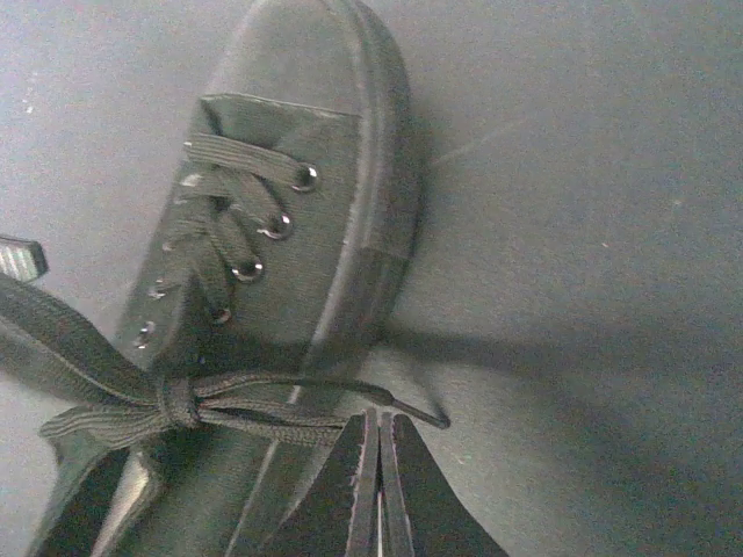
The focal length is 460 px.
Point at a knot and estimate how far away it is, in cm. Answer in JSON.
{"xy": [177, 399], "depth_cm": 11.7}
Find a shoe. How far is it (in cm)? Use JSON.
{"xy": [280, 252], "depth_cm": 14.0}
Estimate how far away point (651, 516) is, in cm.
10.8
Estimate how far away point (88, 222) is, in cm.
28.3
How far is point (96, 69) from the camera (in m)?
0.341
